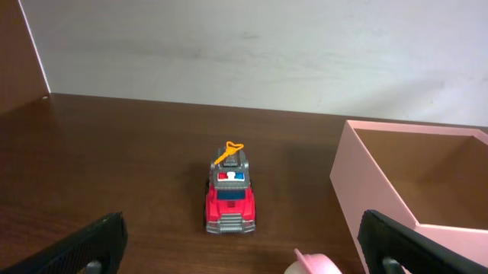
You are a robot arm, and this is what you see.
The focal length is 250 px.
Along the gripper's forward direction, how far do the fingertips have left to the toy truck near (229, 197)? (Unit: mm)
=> 151
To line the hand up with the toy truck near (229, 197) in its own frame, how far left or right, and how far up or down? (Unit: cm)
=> 1.7 left, 11.2 down
